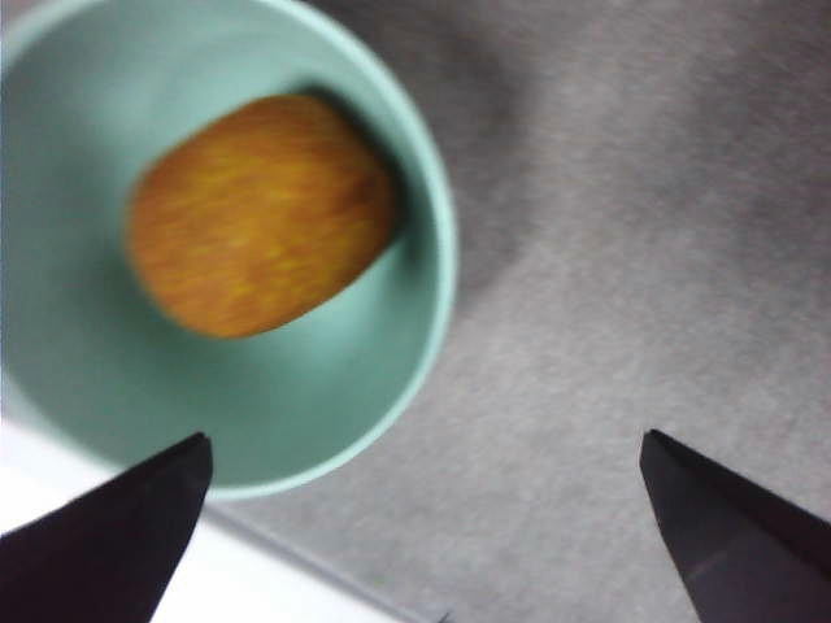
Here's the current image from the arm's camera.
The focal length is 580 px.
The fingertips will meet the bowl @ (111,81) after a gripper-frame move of 80 mm to the left, 72 mm up and 56 mm forward.
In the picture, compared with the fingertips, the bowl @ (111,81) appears higher.
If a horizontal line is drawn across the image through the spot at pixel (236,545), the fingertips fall above it.
